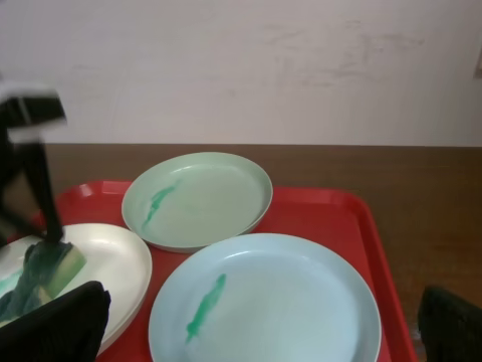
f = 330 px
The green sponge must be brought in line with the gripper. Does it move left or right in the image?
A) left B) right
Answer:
B) right
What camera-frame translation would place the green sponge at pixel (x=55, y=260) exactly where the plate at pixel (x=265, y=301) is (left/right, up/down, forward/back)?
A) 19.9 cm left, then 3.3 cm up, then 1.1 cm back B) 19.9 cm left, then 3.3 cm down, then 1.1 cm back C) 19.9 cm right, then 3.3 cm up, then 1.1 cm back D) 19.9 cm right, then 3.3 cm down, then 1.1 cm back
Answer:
D) 19.9 cm right, then 3.3 cm down, then 1.1 cm back
